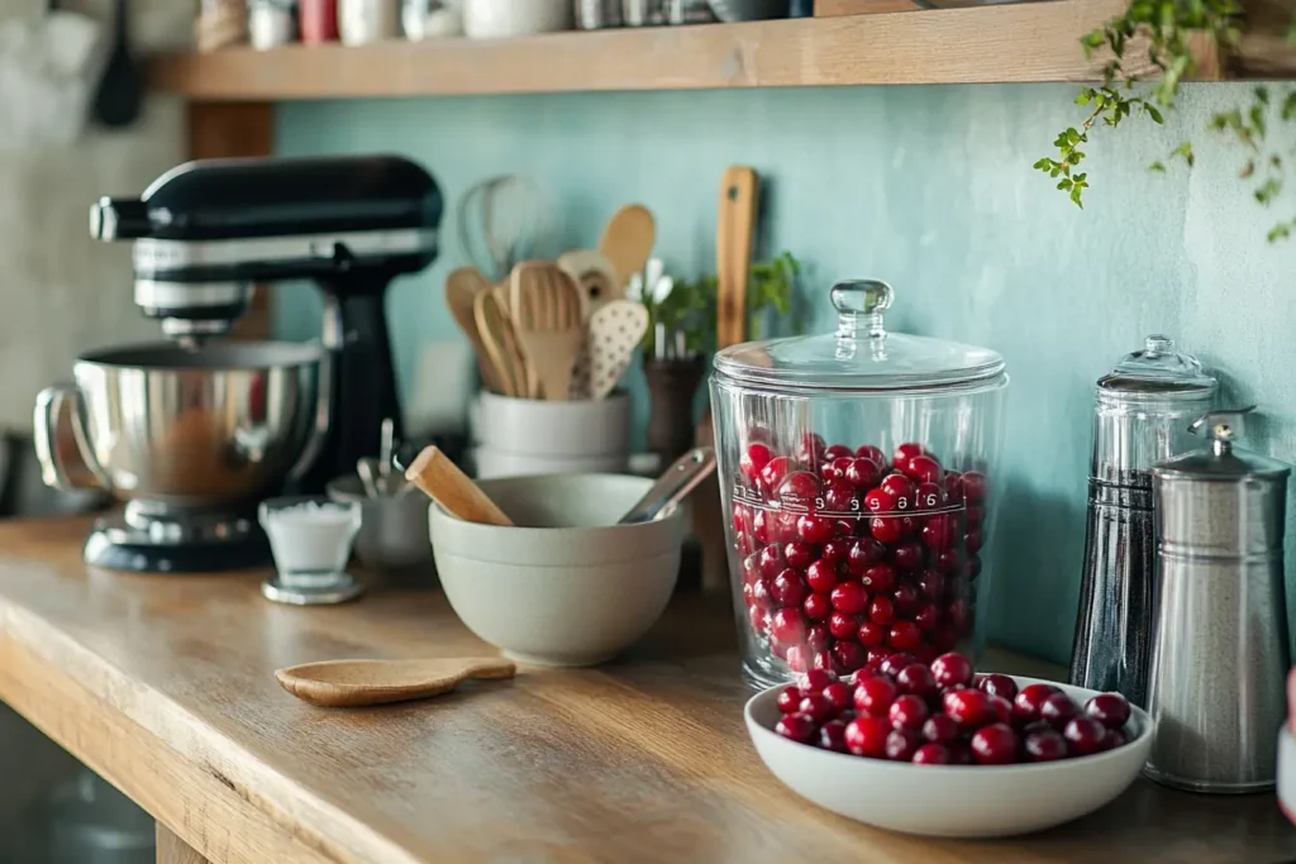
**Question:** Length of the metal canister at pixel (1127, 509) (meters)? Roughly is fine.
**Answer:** 0.2m

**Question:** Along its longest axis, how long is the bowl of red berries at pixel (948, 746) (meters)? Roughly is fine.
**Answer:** 0.2m

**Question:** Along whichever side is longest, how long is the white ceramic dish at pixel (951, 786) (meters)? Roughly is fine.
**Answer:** 0.2m

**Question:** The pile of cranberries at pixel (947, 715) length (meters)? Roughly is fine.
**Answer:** 0.2m

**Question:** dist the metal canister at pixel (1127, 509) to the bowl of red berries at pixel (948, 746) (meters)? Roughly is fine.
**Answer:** 0.2m

